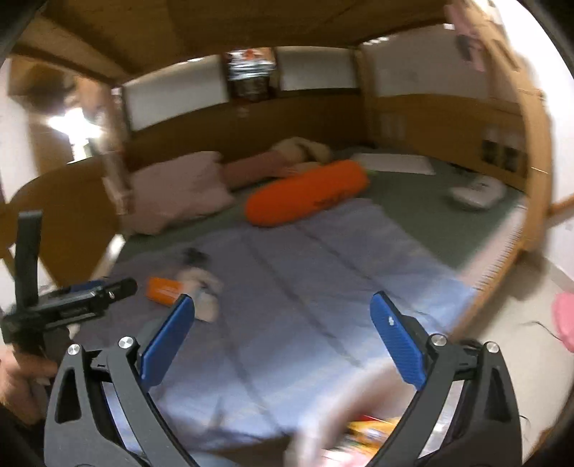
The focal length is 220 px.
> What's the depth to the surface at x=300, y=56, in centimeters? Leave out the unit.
127.2
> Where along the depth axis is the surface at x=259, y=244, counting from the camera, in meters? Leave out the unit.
0.636
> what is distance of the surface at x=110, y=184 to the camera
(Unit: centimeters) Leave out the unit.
87.9
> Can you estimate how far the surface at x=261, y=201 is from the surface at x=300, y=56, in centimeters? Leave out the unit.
137.0
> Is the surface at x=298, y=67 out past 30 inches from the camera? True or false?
True
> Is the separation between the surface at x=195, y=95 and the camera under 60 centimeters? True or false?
False
